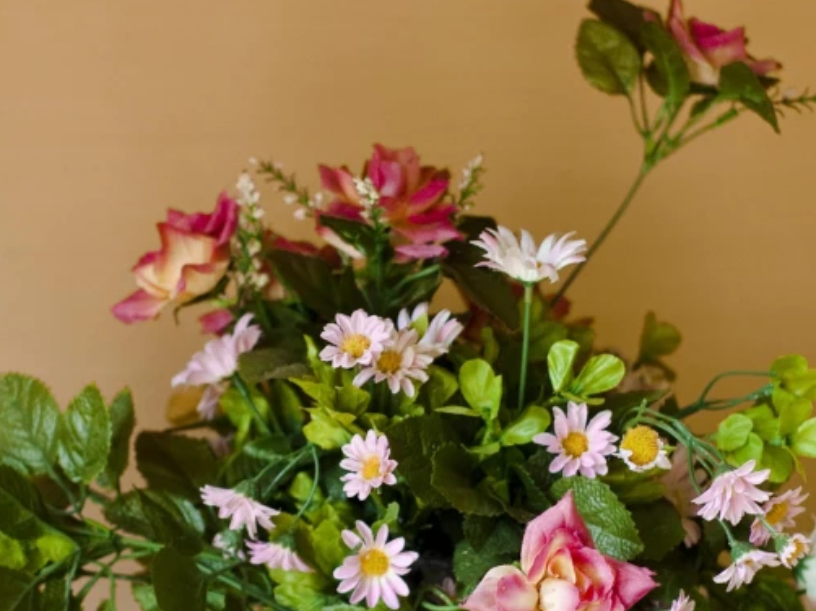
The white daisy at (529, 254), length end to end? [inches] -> 2.2 inches
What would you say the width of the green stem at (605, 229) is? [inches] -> 0.2 inches
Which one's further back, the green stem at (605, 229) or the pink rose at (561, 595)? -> The green stem
